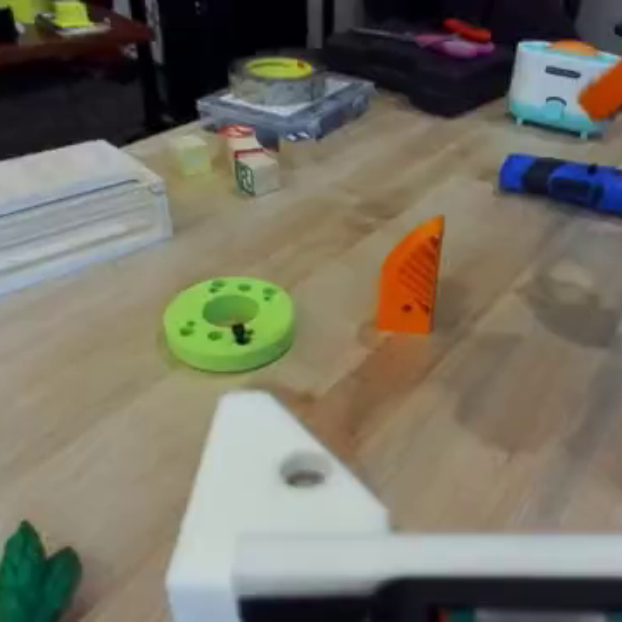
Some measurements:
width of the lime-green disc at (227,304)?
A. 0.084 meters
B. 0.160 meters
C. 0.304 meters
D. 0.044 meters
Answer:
A
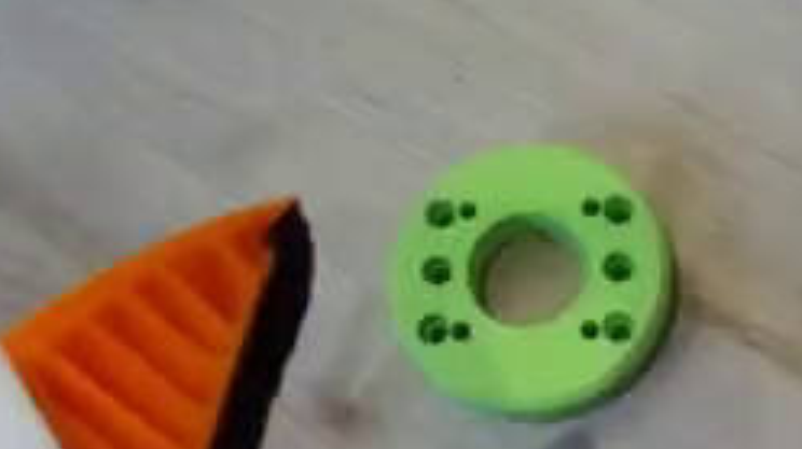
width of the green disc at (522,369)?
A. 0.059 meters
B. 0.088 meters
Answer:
B
